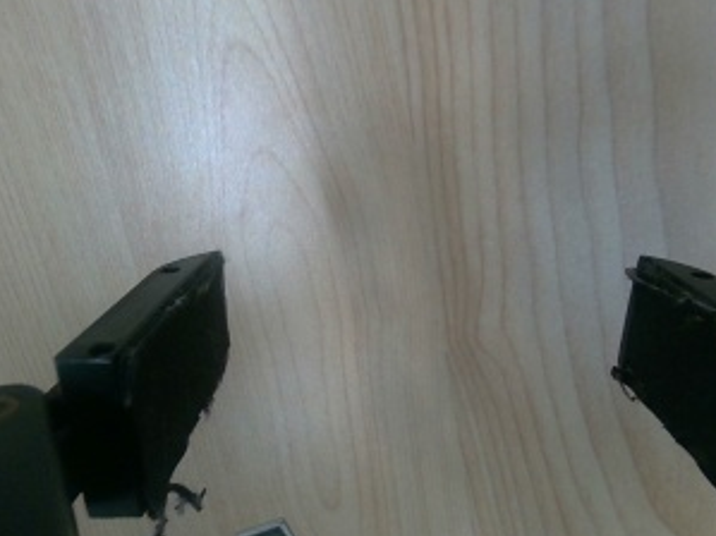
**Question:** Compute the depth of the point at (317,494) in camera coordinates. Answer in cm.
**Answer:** 18.5 centimeters

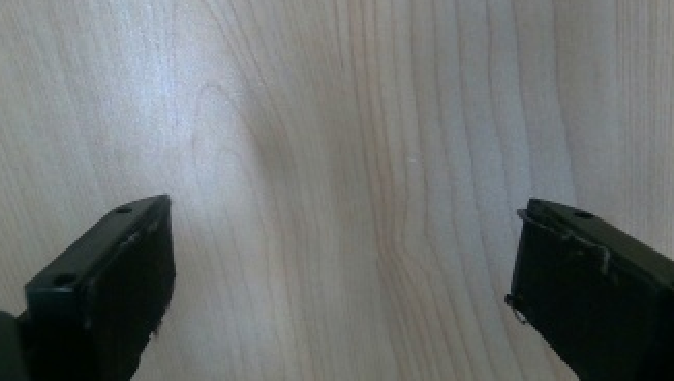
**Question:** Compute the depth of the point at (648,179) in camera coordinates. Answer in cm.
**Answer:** 16.3 centimeters

